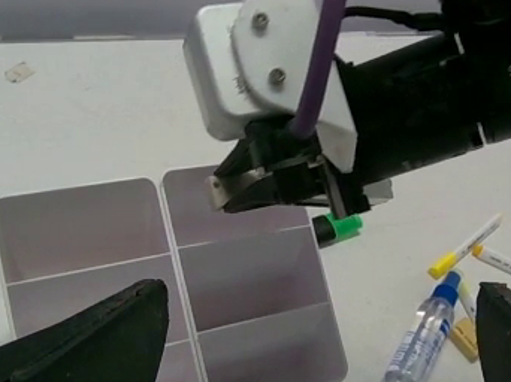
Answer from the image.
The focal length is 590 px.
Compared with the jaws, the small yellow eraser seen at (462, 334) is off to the right.
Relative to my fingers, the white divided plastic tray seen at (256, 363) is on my left.
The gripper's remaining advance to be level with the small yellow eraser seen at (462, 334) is 17.0 cm.
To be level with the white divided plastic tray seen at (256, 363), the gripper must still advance 11.3 cm.
